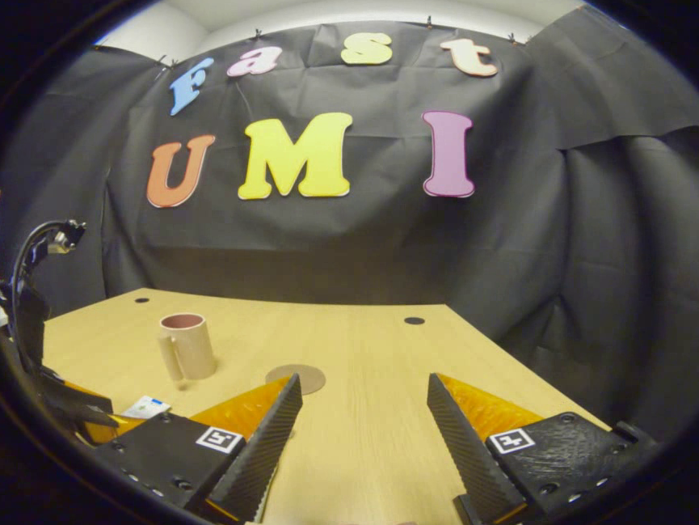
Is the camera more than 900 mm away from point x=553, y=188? nope
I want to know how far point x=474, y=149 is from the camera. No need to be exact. About 62 cm.
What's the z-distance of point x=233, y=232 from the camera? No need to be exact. Roughly 76 cm.
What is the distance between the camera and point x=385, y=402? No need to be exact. Close to 29 cm.
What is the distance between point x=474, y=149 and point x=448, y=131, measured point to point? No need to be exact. It's about 10 cm.
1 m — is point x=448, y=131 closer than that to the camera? yep
